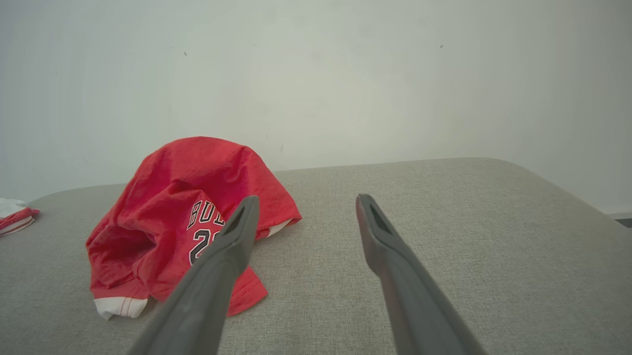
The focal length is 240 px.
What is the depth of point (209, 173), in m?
0.238
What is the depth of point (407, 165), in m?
0.459
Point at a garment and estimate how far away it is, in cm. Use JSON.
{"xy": [189, 185], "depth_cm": 23.2}
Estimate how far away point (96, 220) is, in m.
0.367
